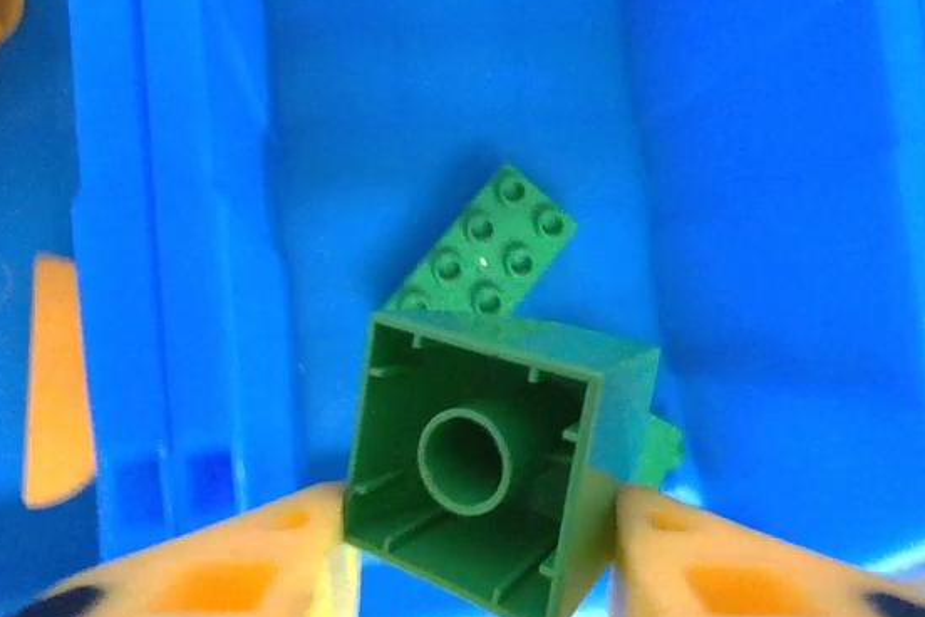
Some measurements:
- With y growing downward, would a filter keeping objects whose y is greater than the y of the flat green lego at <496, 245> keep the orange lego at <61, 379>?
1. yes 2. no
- 1
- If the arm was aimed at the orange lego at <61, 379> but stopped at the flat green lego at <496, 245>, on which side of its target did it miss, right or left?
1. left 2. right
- 2
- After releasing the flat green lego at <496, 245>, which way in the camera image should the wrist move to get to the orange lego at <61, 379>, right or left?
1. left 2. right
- 1
